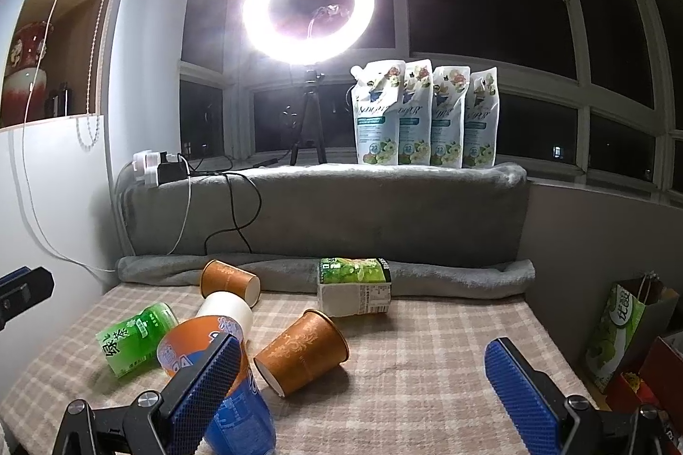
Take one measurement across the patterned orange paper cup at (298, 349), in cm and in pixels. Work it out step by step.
Physical size ≈ 5.9 cm
Opposite edges: (284, 331), (319, 377)
Size in pixels = sqrt((319 - 284)^2 + (377 - 331)^2) = 58 px
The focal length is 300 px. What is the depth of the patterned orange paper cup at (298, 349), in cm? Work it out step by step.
Depth = focal length * physical size / size in pixels = 300 * 5.9 / 58 = 30.5 cm
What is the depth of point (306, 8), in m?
0.45
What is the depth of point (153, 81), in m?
0.56
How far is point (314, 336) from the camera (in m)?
0.29
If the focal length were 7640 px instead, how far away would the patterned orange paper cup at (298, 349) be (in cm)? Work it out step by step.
Depth = focal length * physical size / size in pixels = 7640 * 5.9 / 58 = 777.2 cm
